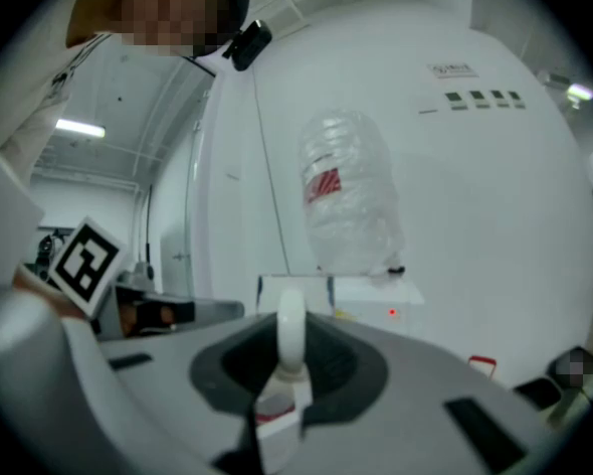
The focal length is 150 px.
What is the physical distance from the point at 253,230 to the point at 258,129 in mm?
623

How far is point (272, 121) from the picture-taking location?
0.737 m

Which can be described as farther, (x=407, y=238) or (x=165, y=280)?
(x=165, y=280)

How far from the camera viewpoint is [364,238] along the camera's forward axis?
284 mm

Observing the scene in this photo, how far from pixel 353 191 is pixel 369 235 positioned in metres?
0.096

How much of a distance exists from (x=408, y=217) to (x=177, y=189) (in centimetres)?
220.2

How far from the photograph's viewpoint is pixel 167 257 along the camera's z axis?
1614mm

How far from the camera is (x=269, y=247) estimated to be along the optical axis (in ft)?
2.259

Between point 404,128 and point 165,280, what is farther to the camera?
point 165,280

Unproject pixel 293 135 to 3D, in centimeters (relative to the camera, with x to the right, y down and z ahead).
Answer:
(-0.8, -49.8, 65.8)

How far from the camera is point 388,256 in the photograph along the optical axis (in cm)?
28.1

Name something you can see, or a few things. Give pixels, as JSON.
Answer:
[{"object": "white handle", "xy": [289, 329]}]

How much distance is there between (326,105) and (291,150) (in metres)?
0.282

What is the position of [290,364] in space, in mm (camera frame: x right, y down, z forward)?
(-3, 89, 87)

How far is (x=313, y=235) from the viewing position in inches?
14.48

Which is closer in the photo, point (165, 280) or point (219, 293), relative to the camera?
point (219, 293)

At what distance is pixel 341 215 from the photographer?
12.11 inches

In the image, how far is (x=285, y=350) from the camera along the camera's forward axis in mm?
87
